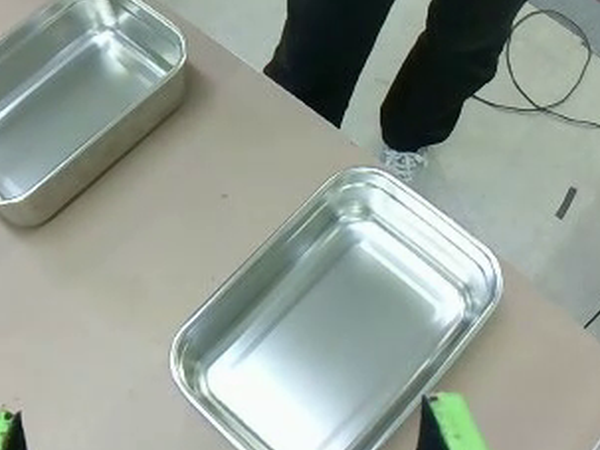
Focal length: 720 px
Query: farther from camera: the spot at pixel (278,258) or the spot at pixel (569,240)?
Result: Farther: the spot at pixel (569,240)
Query: Does the spot at pixel (234,413) appear deeper in the image than the spot at pixel (486,217)? Answer yes or no.
Result: no
Query: please estimate depth for the spot at pixel (430,236)
Give it in centimetres.
Result: 45 cm from the camera.
